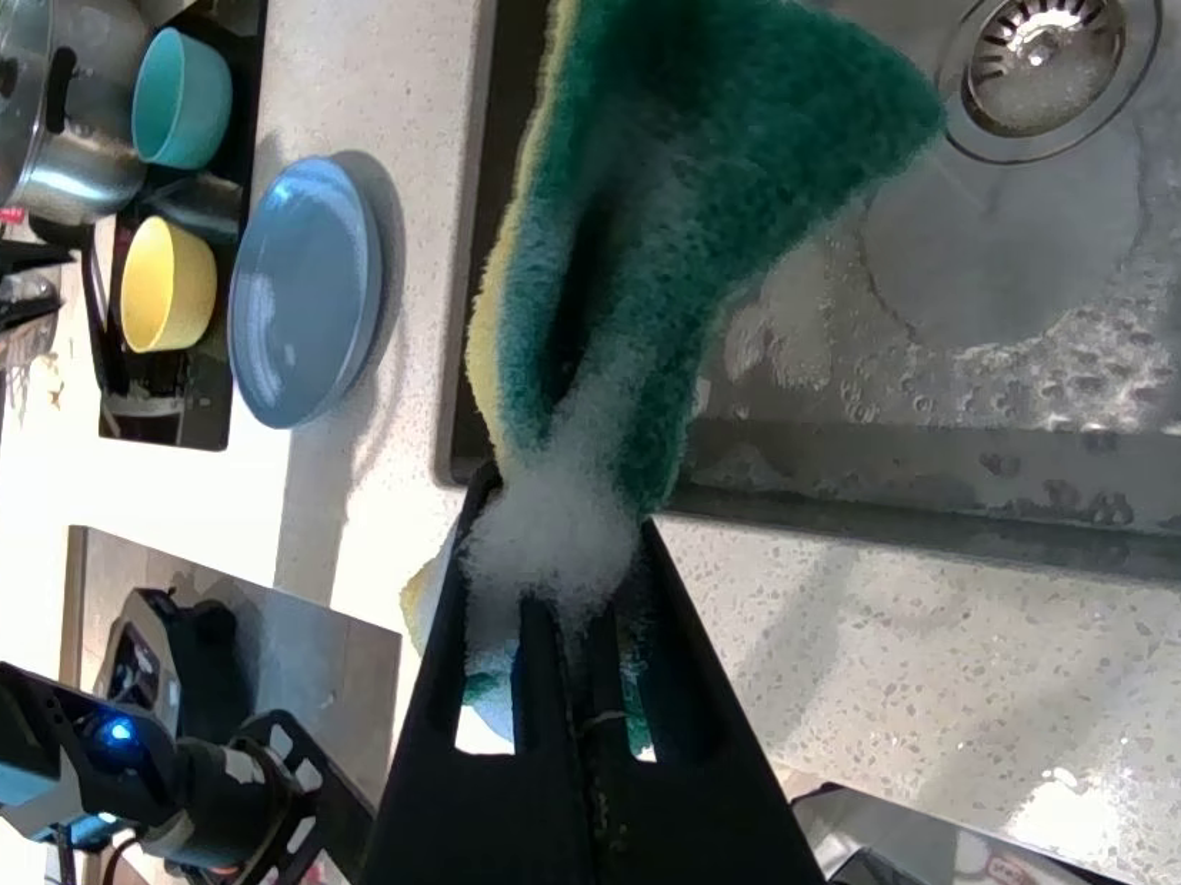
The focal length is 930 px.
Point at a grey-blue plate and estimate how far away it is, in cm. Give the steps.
Position in the image: (302, 293)
Edges: (298, 424), (314, 156)
Apparent size = sqrt((314 - 298)^2 + (424 - 156)^2) = 268 px
Actual size ≈ 19.9 cm
Distance = focal length * actual size / apparent size = 930 * 19.9 / 268 = 69.1 cm
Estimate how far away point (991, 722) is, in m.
0.347
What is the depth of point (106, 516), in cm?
103.6
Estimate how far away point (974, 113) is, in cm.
55.1
